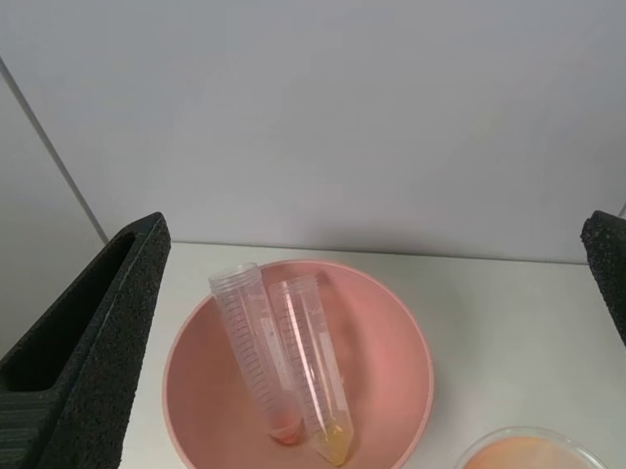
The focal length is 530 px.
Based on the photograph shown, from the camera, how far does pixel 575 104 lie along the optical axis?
0.975ft

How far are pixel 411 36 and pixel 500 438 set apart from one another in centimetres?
20.6

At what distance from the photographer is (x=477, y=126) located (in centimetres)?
31.8

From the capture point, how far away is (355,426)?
334 millimetres

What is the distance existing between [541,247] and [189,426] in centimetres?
28.6

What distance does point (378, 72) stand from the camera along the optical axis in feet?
0.976

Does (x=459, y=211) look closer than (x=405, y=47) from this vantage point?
No

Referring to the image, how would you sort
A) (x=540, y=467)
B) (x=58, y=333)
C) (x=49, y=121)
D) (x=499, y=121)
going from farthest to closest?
(x=49, y=121), (x=499, y=121), (x=540, y=467), (x=58, y=333)

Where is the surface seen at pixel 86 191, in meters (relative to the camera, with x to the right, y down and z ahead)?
(-0.170, -0.033, 0.407)

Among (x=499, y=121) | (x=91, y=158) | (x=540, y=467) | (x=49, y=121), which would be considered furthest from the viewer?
(x=91, y=158)

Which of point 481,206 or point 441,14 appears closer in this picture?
point 441,14

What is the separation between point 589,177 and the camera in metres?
0.340

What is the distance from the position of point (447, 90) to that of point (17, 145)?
293mm

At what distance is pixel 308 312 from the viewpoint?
346 millimetres

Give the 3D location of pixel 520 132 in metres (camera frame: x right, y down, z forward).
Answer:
(0.128, -0.062, 0.318)

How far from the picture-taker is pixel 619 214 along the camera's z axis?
0.363 meters

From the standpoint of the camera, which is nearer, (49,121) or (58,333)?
(58,333)

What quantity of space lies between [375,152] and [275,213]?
100 millimetres

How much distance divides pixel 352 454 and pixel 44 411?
0.923 feet

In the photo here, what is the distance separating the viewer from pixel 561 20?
0.856 ft

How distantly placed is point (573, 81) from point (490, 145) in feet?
0.198

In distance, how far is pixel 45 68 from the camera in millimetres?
320

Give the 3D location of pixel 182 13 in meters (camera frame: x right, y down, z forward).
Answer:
(-0.068, -0.117, 0.283)
